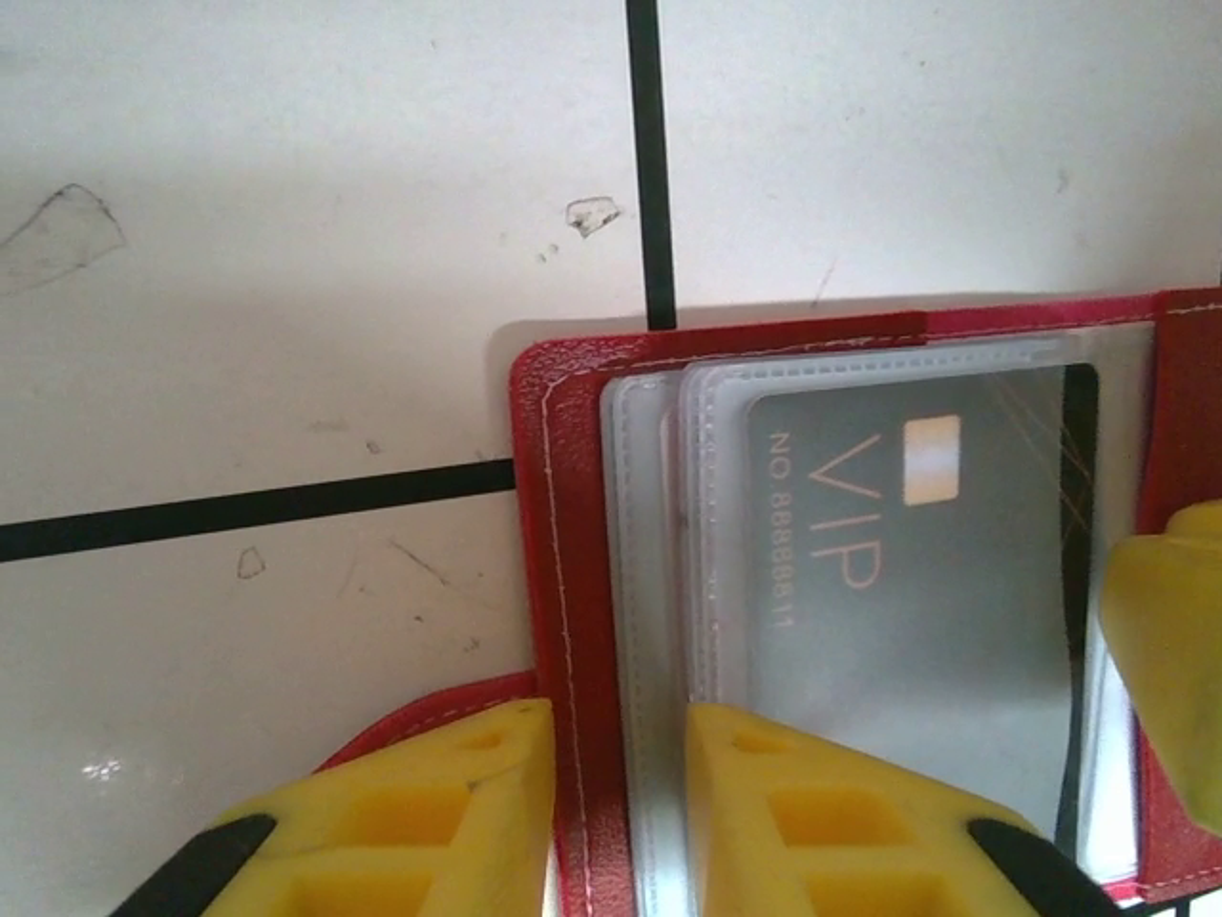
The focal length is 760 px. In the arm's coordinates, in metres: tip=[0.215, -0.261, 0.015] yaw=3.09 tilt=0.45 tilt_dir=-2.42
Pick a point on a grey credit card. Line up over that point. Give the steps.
Grey credit card: at (898, 574)
Going straight down, the gripper lands at: (615, 733)
Gap right in the picture ≈ 0.038 m
Gap up in the picture ≈ 0.018 m
Picture right, in the arm's axes = (cos(yaw), sin(yaw)) = (cos(3.09), sin(3.09)) = (-0.999, 0.052)
Picture up, in the arm's axes = (-sin(yaw), cos(yaw)) = (-0.052, -0.999)
Move = gap right * picture right + gap up * picture up = 0.038 * (-0.999, 0.052) + 0.018 * (-0.052, -0.999) = (-0.039, -0.016) m
Target = tip + move = (0.215, -0.261) + (-0.039, -0.016) = (0.176, -0.277) m
Length of the move = sqrt((-0.039)^2 + (-0.016)^2) = 0.042 m
Lined up before moving (within 0.02 m)? 0.042 >= 0.02, so no
